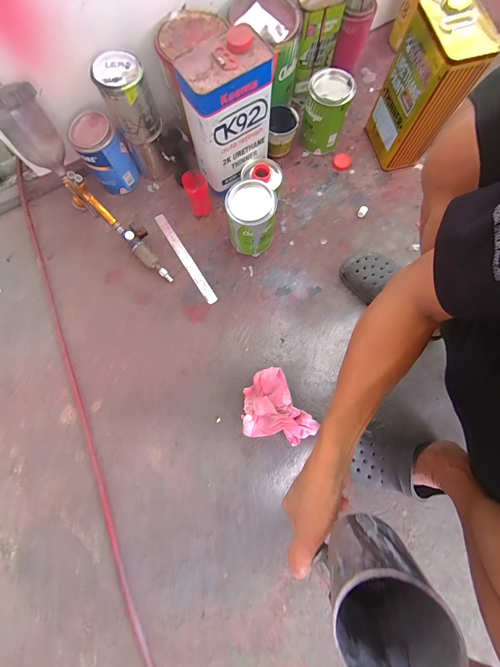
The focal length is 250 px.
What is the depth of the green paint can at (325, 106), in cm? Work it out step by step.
Edge pixels: (339, 69), (310, 153)
True span: about 22.6 cm
Span in pixels = sqrt((339 - 310)^2 + (153 - 69)^2) = 89 px
Depth = focal length * true span / span in pixels = 250 * 22.6 / 89 = 63.5 cm
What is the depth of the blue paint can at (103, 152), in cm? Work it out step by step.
Edge pixels: (78, 113), (131, 191)
True span: about 23.4 cm
Span in pixels = sqrt((131 - 78)^2 + (191 - 113)^2) = 94 px
Depth = focal length * true span / span in pixels = 250 * 23.4 / 94 = 62.2 cm
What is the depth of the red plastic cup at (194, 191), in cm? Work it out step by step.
Edge pixels: (189, 170), (207, 216)
True span: about 12.3 cm
Span in pixels = sqrt((207 - 189)^2 + (216 - 170)^2) = 49 px
Depth = focal length * true span / span in pixels = 250 * 12.3 / 49 = 62.8 cm
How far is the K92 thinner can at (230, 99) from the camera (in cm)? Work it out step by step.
Edge pixels: (201, 42), (233, 184)
True span: about 31.3 cm
Span in pixels = sqrt((233 - 201)^2 + (184 - 42)^2) = 146 px
Depth = focal length * true span / span in pixels = 250 * 31.3 / 146 = 53.6 cm
